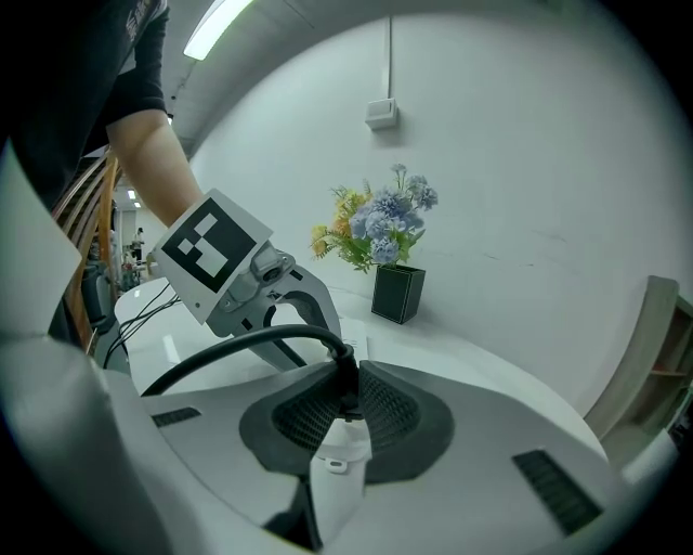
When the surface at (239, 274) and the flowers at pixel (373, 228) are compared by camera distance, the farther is the flowers at pixel (373, 228).
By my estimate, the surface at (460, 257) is 38 centimetres from the camera.
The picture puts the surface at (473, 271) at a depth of 37 centimetres.
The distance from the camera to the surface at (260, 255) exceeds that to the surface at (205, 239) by 3 centimetres.
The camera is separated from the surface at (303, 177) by 58 centimetres.
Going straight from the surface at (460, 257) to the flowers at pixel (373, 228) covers 29 centimetres.
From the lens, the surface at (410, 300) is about 36 centimetres away.
